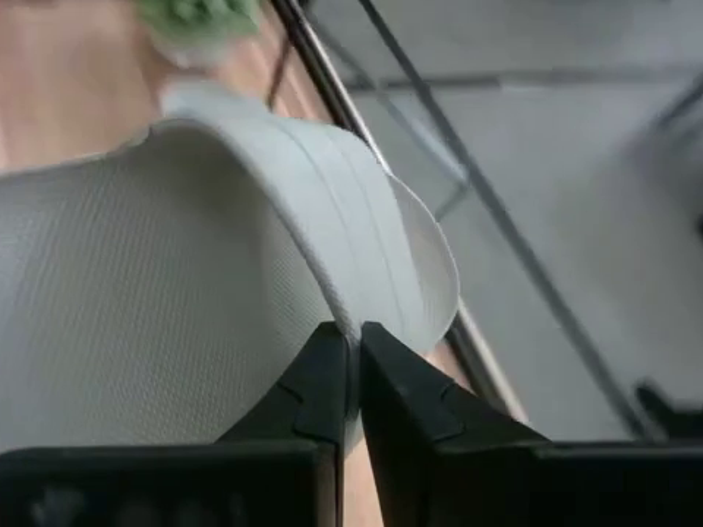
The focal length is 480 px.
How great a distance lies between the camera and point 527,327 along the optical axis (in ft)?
5.65

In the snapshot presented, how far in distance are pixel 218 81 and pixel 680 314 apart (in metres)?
2.14

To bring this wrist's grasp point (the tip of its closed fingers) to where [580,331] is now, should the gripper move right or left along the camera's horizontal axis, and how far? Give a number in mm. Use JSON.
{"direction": "right", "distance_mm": 829}

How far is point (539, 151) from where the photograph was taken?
88.99 inches

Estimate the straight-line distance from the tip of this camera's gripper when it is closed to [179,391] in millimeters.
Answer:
79

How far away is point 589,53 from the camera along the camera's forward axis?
288.6cm

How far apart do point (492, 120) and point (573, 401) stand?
50.49 inches

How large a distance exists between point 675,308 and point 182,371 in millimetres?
2334

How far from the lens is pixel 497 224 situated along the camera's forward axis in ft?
6.31

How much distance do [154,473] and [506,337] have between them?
173.3cm

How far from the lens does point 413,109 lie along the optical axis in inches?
82.74

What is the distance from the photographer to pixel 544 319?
69.62 inches

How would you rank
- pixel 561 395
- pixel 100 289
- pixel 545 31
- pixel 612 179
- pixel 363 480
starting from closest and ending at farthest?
1. pixel 100 289
2. pixel 363 480
3. pixel 561 395
4. pixel 612 179
5. pixel 545 31

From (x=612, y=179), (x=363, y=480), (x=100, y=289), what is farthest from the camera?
(x=612, y=179)

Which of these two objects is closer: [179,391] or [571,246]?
[179,391]

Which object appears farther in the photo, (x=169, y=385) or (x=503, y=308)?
(x=503, y=308)

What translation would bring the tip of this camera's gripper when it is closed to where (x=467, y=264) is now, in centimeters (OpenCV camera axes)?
(41.6, -1.5, 166.1)

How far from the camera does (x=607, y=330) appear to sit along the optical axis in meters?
1.85

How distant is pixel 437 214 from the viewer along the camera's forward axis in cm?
183.7

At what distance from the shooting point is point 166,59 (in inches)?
20.98

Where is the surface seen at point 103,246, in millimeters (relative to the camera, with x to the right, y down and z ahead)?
(-82, -6, 151)

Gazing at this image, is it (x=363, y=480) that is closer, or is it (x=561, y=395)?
(x=363, y=480)

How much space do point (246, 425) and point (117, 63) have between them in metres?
0.58

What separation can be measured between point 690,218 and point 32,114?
272.4cm

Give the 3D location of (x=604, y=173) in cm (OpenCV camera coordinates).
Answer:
(118.8, -42.6, 233.8)

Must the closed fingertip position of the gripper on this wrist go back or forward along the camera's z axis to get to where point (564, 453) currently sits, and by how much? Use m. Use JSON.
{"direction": "back", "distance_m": 0.072}

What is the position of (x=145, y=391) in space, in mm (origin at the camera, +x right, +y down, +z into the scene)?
(-70, 43, 156)
